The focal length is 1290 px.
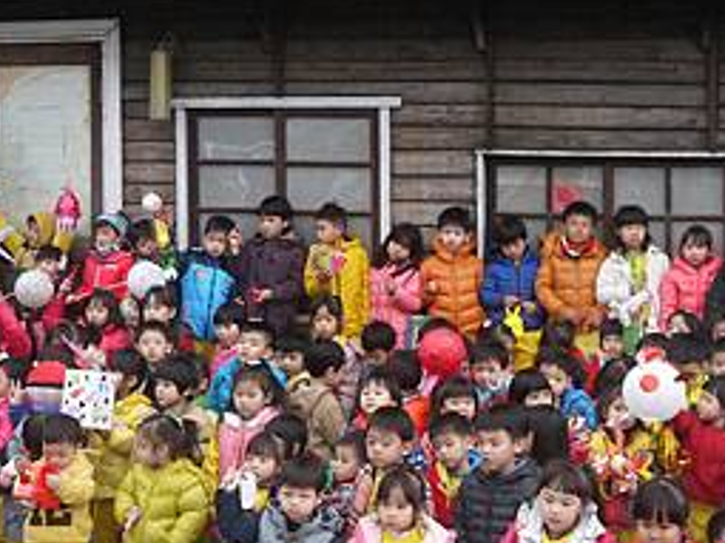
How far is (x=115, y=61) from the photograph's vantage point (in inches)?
434

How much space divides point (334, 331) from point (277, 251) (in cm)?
116

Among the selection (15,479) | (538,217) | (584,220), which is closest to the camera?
(15,479)

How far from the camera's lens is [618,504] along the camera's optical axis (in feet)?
20.9

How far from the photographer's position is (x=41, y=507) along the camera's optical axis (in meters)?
6.95

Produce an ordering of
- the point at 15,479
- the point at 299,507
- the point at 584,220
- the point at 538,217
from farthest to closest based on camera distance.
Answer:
1. the point at 538,217
2. the point at 584,220
3. the point at 15,479
4. the point at 299,507

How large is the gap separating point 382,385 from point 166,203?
4.57 m

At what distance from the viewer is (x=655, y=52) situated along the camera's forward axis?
980 centimetres

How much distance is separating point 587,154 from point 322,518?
16.0 ft

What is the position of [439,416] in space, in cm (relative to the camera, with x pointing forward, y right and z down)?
(639, 38, 71)

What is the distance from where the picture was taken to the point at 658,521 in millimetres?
4958

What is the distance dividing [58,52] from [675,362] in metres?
6.60

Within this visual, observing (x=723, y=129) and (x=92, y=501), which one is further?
(x=723, y=129)

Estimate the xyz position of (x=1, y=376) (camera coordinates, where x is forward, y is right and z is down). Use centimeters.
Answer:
(780, -215, 62)

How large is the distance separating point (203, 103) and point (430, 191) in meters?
2.10

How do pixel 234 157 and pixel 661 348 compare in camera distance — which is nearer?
pixel 661 348

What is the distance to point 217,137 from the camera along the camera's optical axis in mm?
10967

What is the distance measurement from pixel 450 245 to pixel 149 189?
3265 millimetres

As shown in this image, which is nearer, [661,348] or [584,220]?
[661,348]

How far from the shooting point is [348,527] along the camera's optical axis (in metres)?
6.14

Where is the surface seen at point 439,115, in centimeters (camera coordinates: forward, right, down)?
(1032, 62, -127)

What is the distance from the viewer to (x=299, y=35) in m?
10.6

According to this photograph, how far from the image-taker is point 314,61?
34.8ft
